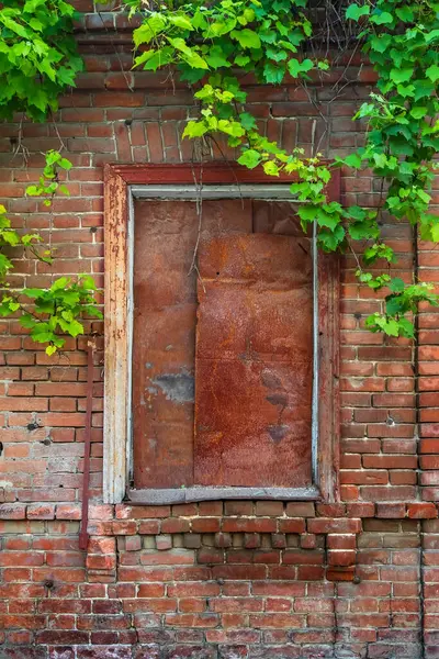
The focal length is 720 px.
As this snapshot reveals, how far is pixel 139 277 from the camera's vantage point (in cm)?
394

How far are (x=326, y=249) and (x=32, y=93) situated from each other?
5.49ft

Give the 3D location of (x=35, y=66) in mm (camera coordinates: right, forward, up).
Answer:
(-869, 3393, 1242)

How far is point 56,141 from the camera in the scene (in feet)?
12.6

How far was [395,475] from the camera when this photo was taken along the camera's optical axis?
12.4ft

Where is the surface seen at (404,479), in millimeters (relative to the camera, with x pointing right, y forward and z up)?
(970, 3766, -786)

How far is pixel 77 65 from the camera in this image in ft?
12.1

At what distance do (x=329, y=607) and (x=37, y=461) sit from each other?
171cm

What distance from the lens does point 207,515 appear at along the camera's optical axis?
12.3 ft

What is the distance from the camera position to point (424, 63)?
11.3 ft

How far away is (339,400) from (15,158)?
84.7 inches

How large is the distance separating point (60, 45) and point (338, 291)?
1.91 meters

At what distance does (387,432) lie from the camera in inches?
148

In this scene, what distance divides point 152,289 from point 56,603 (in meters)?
1.73

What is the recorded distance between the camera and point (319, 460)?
3791 mm

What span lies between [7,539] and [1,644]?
535 millimetres

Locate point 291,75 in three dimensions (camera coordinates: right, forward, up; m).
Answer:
(0.36, 3.55, 1.26)

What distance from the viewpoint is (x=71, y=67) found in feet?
12.0
